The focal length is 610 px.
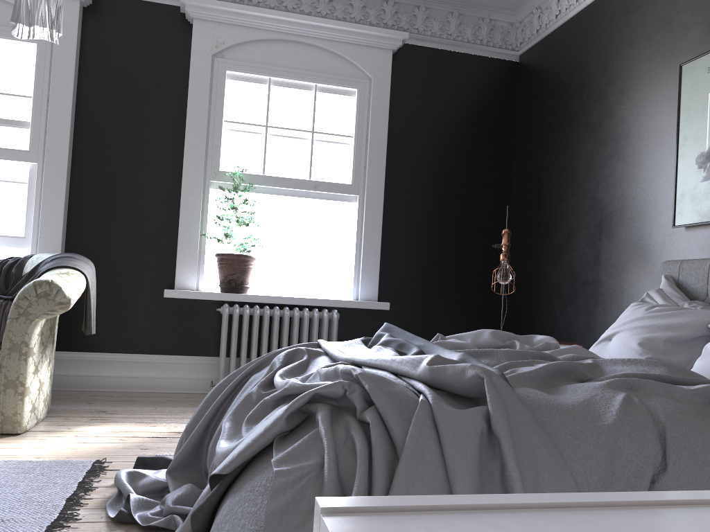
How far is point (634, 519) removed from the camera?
192 millimetres

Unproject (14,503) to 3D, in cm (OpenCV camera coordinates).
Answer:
(-141, 93, 255)

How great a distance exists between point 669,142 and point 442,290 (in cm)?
253

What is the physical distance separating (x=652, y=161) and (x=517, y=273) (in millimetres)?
1979

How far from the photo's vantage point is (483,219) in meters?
6.21

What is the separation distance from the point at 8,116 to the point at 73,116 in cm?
50

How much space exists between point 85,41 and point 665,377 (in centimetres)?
523

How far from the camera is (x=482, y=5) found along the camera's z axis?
6.10 m

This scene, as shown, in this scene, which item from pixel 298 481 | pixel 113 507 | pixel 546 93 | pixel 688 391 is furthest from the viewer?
pixel 546 93

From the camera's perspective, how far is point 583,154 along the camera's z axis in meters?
5.11

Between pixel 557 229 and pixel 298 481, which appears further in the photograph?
pixel 557 229

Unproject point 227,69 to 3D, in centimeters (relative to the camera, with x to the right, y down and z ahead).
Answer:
(-114, -188, 552)

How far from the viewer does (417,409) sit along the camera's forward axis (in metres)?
1.64

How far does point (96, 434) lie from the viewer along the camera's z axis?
12.4ft

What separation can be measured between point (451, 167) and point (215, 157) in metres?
2.29

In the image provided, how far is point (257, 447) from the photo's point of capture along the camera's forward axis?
1.75 meters

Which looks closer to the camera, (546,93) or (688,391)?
(688,391)

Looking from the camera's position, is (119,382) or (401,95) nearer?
(119,382)

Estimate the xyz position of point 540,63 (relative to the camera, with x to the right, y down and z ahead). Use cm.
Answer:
(178, -206, 589)

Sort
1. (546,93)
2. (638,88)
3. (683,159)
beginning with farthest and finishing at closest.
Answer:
1. (546,93)
2. (638,88)
3. (683,159)

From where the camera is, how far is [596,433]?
1807mm

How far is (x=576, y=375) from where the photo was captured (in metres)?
2.44

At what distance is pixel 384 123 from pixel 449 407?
4556mm
